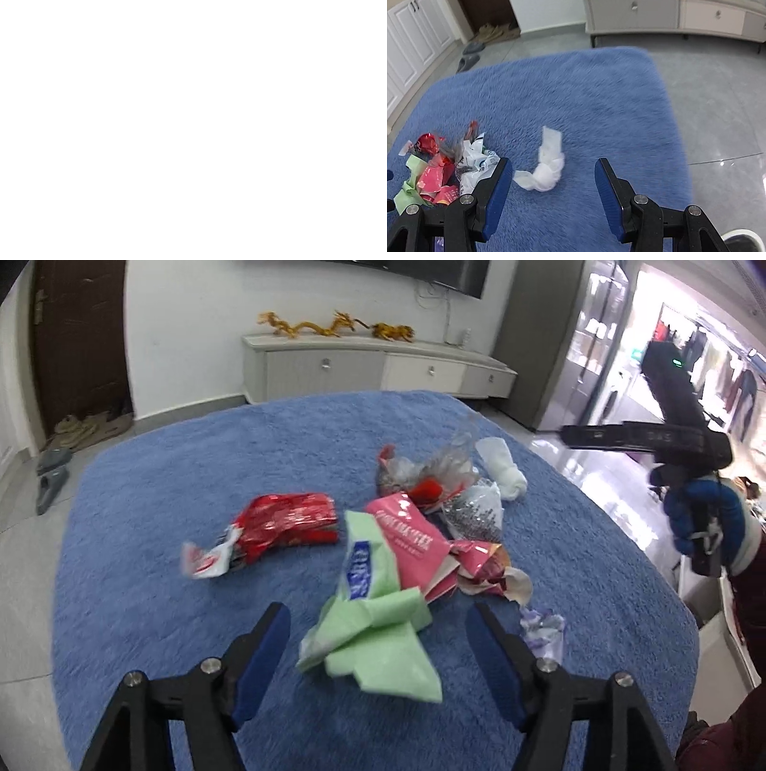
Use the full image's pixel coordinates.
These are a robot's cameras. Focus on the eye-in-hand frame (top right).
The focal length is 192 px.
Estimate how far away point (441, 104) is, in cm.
39.0
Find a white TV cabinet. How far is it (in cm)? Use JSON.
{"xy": [673, 10], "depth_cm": 89.3}
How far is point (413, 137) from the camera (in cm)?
34.0
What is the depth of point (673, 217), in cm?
6.1
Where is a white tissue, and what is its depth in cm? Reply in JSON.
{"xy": [549, 171], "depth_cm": 19.3}
